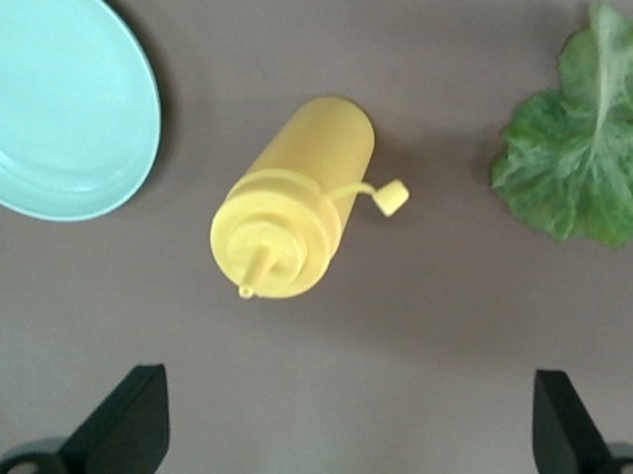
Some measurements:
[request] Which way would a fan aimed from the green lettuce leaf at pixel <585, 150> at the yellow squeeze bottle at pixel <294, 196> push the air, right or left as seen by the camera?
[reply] left
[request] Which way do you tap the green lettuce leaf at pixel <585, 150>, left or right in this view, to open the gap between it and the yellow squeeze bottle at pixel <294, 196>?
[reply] right
